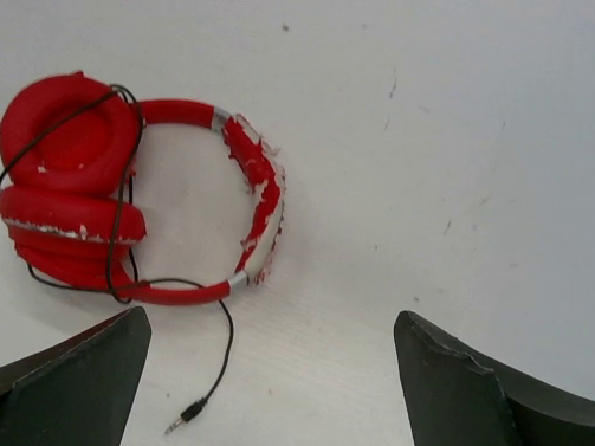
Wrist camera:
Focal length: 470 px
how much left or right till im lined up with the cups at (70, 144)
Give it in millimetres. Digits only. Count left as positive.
142
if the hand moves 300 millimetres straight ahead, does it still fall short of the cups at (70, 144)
No.
